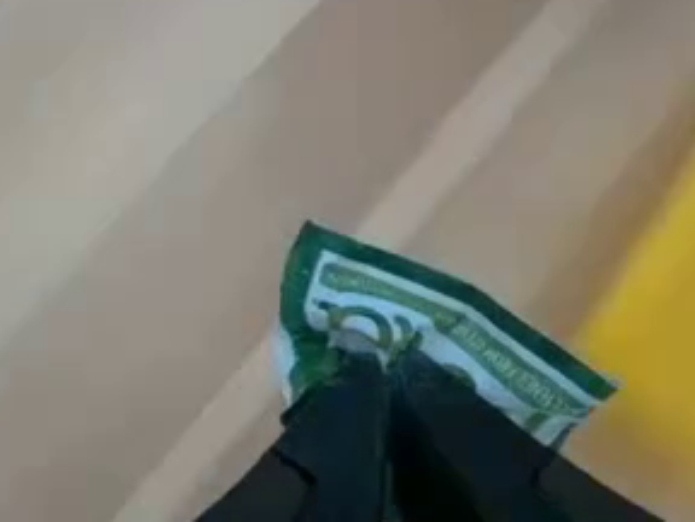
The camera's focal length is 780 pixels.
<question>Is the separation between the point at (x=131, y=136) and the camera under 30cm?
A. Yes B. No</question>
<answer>A.</answer>
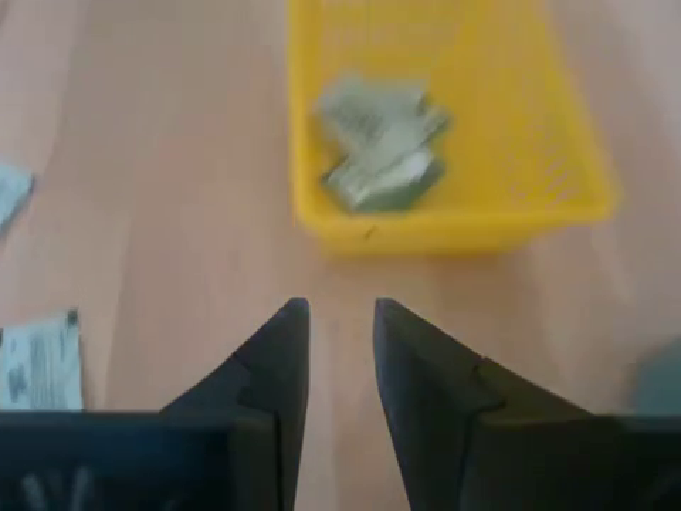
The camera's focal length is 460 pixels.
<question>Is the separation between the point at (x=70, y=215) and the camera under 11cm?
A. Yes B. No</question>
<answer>B.</answer>
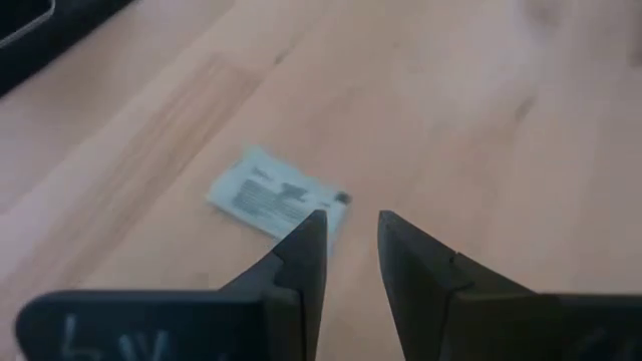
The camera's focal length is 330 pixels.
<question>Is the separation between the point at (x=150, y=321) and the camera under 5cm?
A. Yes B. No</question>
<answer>A.</answer>
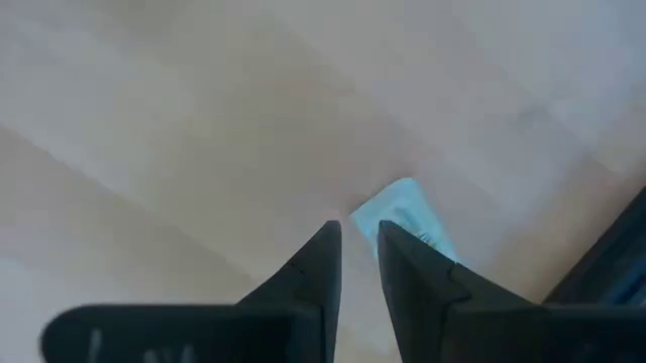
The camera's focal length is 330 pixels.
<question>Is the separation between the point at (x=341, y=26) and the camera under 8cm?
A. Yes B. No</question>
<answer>B.</answer>
